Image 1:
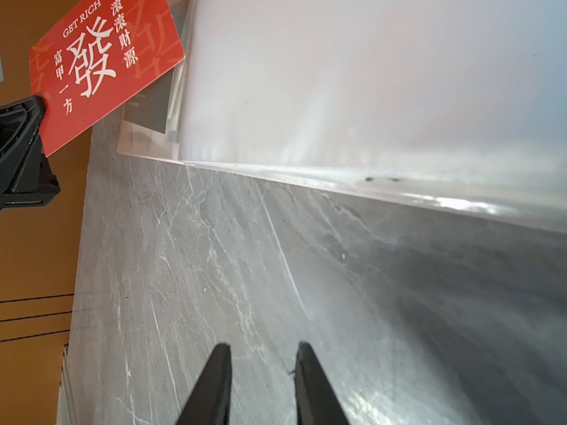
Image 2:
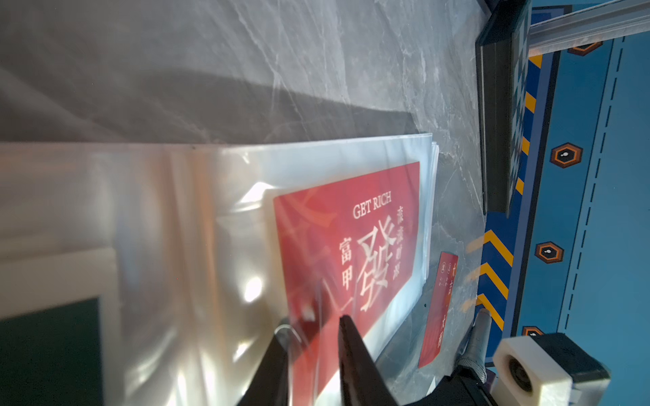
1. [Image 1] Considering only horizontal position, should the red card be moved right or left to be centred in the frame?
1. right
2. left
1. right
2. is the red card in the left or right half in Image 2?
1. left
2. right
2. right
